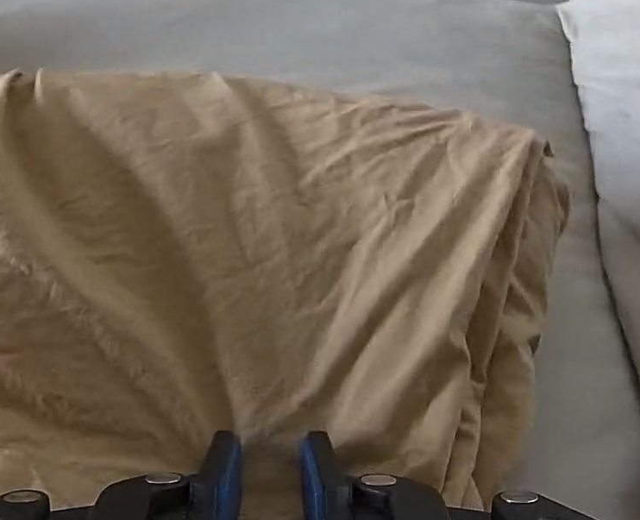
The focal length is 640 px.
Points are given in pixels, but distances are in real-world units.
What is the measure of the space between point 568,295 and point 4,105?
0.759 ft

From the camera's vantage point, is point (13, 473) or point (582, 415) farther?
point (582, 415)

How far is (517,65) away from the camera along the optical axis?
0.445 meters

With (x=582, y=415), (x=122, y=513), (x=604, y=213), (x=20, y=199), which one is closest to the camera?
(x=122, y=513)

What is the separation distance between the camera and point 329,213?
0.174 m

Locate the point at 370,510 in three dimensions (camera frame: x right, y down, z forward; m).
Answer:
(0.008, 0.039, 0.095)

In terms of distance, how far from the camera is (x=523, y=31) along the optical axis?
19.84 inches

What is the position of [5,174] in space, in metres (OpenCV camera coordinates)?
(-0.087, -0.026, 0.163)

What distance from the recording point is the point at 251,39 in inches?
17.93

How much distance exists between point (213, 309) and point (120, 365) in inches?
1.05

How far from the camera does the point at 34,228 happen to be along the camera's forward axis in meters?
0.155

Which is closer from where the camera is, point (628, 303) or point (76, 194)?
point (76, 194)

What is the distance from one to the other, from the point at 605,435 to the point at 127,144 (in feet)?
0.613

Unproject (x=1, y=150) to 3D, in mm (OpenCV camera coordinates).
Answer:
(-92, -34, 168)

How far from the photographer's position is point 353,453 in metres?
0.134

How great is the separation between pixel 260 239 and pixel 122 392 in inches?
2.12

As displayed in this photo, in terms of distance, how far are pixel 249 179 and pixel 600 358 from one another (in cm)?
15.4

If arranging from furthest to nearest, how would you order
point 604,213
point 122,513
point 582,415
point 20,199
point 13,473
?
point 604,213, point 582,415, point 20,199, point 13,473, point 122,513

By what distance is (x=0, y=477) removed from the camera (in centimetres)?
12.2

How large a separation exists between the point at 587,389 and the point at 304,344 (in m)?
0.130

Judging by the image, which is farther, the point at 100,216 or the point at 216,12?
the point at 216,12

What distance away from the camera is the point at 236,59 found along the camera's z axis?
427mm

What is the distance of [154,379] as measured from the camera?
14.0 centimetres
